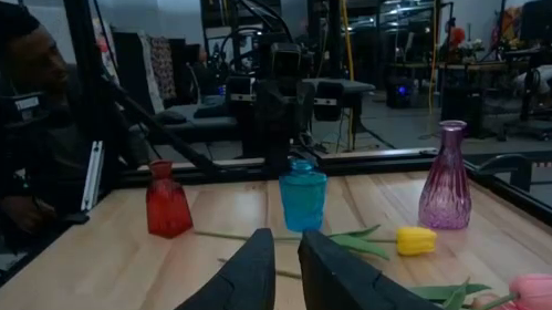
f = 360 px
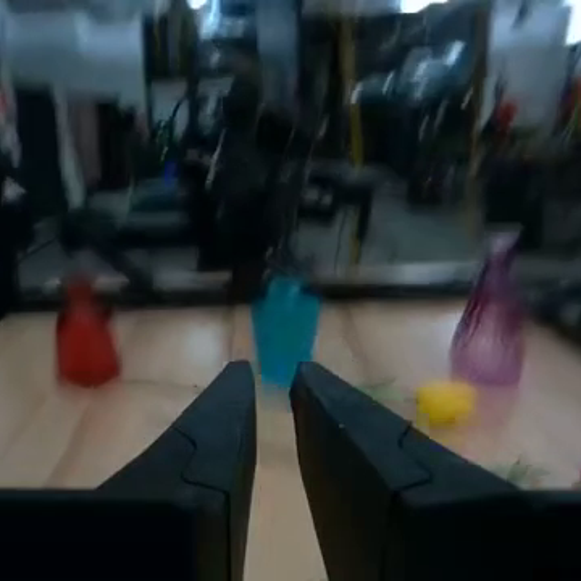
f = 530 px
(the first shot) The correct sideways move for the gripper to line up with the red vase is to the left.
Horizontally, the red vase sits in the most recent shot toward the left.
